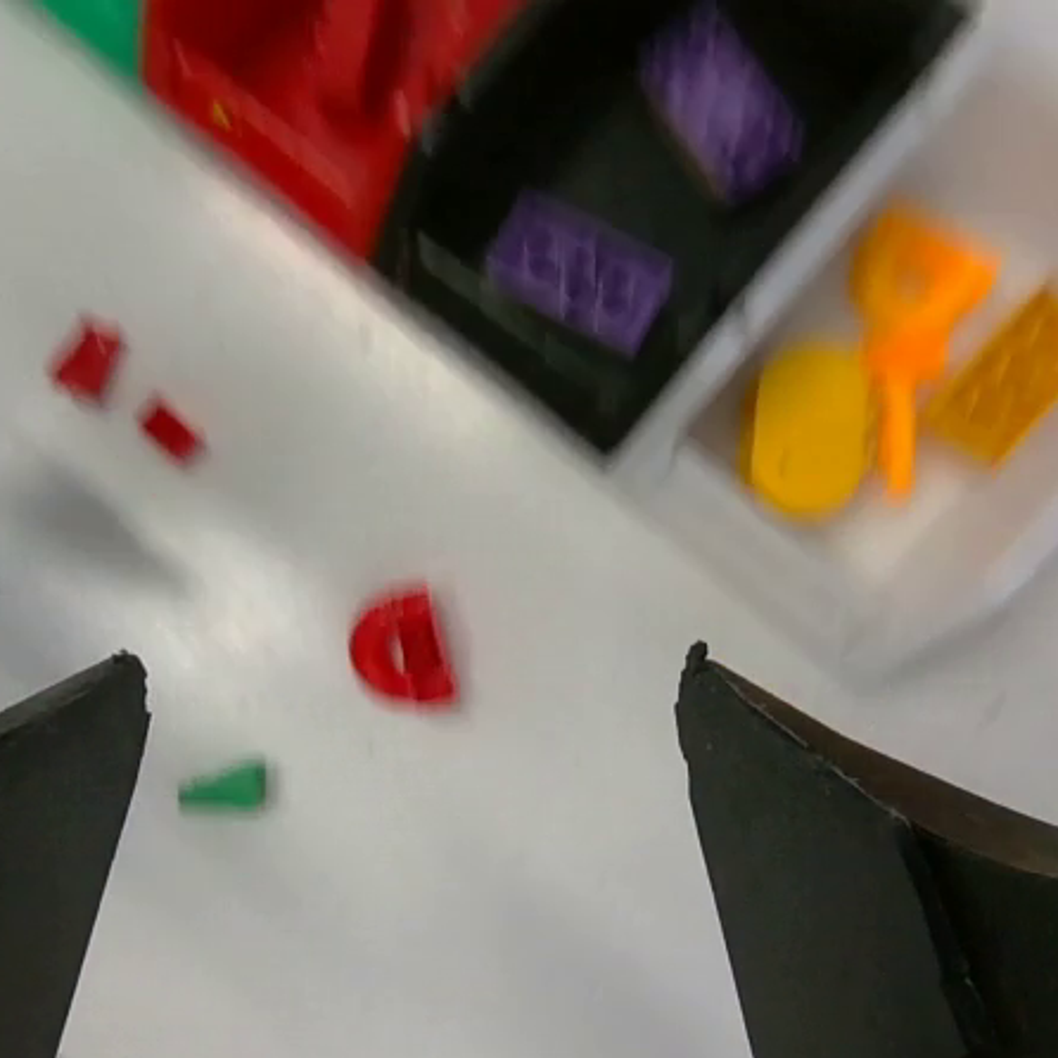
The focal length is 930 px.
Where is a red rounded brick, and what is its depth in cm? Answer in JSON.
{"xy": [406, 646], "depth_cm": 36.7}
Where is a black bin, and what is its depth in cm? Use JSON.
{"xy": [470, 297], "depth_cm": 33.9}
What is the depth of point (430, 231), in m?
0.347
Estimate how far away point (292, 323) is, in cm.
39.2
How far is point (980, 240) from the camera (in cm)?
35.4
